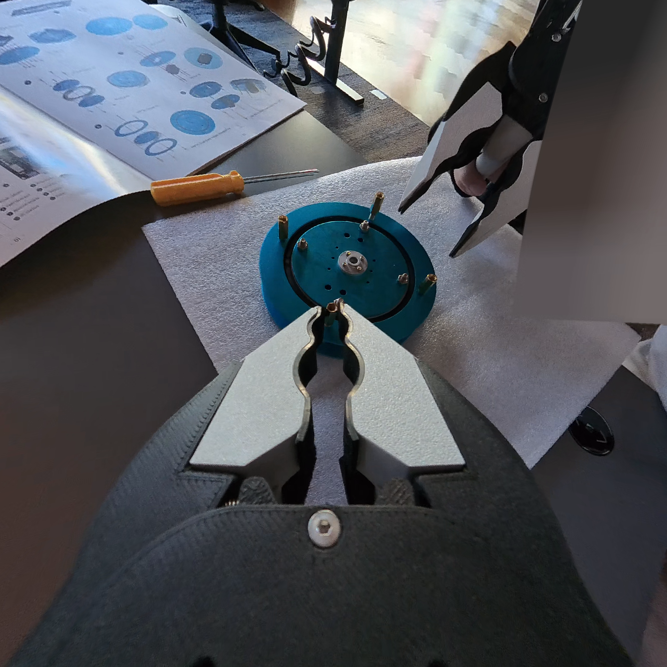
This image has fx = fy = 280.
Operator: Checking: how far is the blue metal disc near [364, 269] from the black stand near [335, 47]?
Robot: about 2.204 metres
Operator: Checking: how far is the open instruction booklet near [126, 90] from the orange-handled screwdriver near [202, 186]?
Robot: about 0.160 metres
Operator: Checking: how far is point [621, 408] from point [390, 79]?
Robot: about 2.632 metres
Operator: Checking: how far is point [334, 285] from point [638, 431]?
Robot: about 0.240 metres
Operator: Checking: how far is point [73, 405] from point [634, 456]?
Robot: about 0.346 metres
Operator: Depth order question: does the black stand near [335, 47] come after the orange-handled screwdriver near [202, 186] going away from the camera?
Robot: yep
